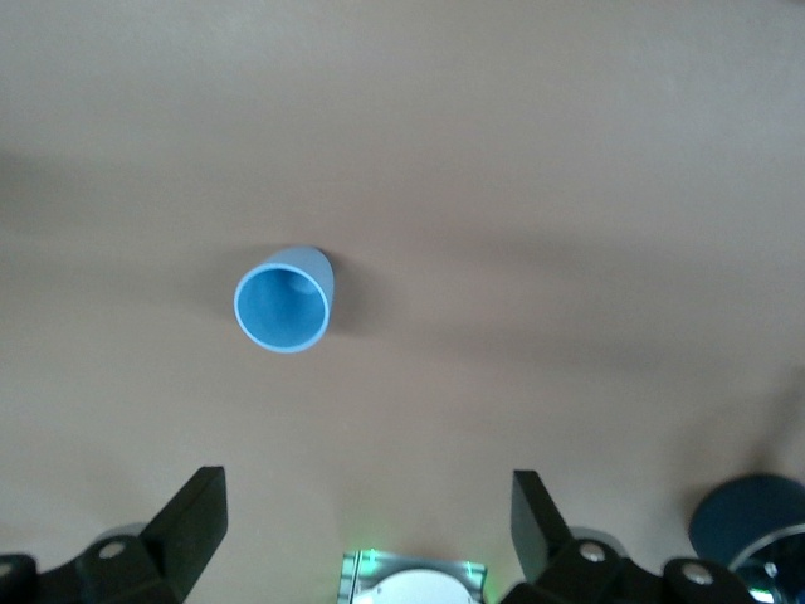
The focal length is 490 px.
1. Say how far the tool tip is from the greyer blue cup at 283,296.
Around 347 millimetres
